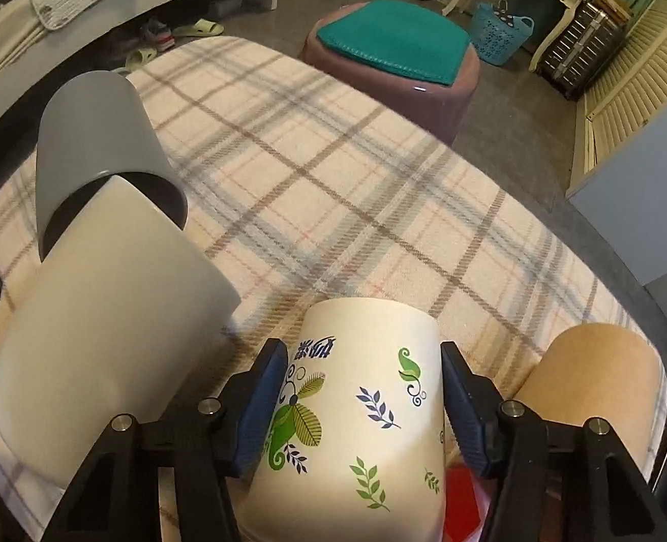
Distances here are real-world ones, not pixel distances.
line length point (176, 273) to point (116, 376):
1.4 inches
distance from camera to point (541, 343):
6.1 inches
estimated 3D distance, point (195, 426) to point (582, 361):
5.4 inches
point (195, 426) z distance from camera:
2.7 inches
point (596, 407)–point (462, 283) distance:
3.9 inches
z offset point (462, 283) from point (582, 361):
2.6 inches
